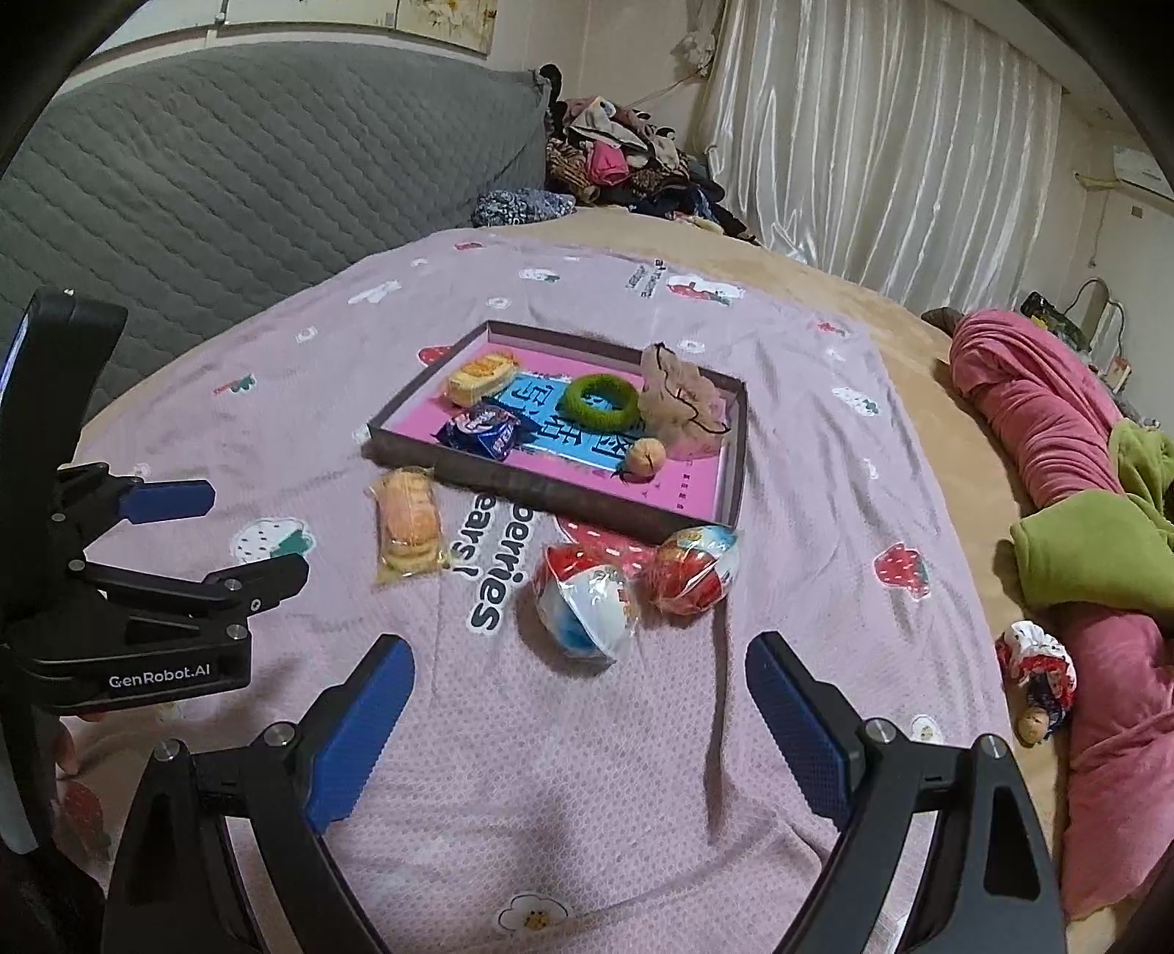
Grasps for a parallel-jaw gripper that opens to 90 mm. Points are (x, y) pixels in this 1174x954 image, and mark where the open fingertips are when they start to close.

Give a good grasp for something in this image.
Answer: [[521, 592], [644, 629]]

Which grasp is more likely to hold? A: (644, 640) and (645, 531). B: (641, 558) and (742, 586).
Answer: B

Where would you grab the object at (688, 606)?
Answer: [[635, 559], [741, 608]]

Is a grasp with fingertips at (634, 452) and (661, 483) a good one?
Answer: Yes

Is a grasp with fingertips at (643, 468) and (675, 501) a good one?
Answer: No

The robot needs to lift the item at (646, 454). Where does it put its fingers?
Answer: [[610, 460], [674, 476]]

